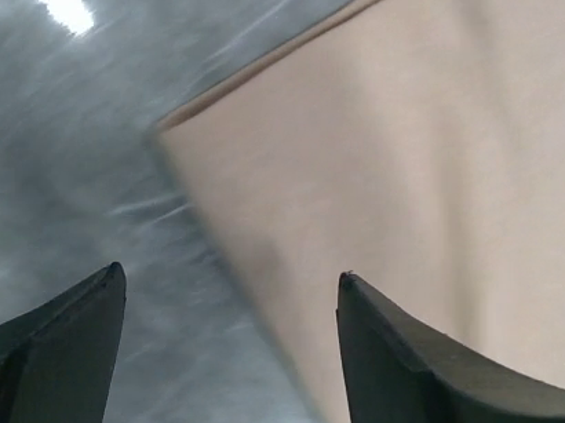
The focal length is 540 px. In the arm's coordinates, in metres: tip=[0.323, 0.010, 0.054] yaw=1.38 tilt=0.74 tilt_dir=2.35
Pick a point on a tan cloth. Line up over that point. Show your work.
Tan cloth: pixel (471, 142)
Going straight down, the gripper lands at: (179, 238)
Error right in the image ≈ 0.129 m
Error up in the image ≈ 0.026 m
Image right, in the arm's axes = (cos(yaw), sin(yaw)) = (cos(1.38), sin(1.38)) = (0.190, 0.982)
Image up, in the arm's axes = (-sin(yaw), cos(yaw)) = (-0.982, 0.190)
Move = error right × image right + error up × image up = 0.129 × (0.190, 0.982) + 0.026 × (-0.982, 0.190) = (-0.001, 0.132) m
Goal = tip + move = (0.323, 0.010) + (-0.001, 0.132) = (0.322, 0.142) m
Length of the move = √((-0.001)² + 0.132²) = 0.132 m
Already lined up (within 0.02 m)? 0.132 ≥ 0.02, so no
